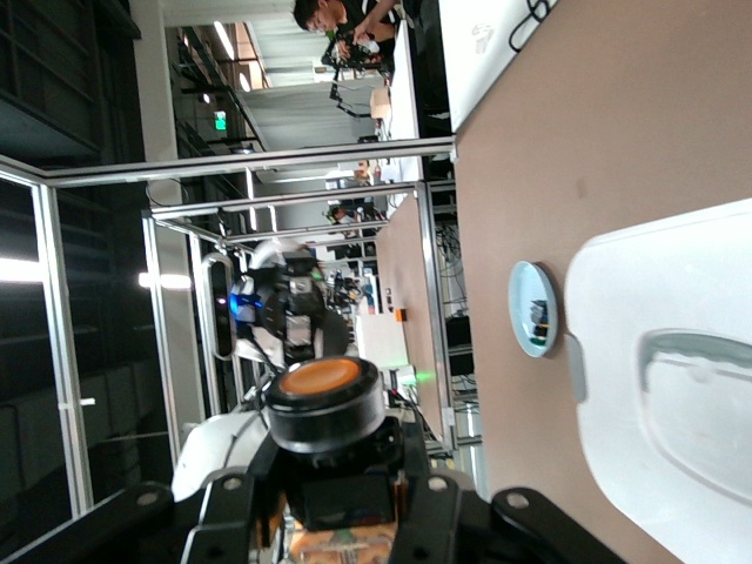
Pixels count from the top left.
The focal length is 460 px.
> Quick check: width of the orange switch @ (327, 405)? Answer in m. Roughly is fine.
0.03 m
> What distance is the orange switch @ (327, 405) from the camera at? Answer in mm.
121 mm
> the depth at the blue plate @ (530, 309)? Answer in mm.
873 mm
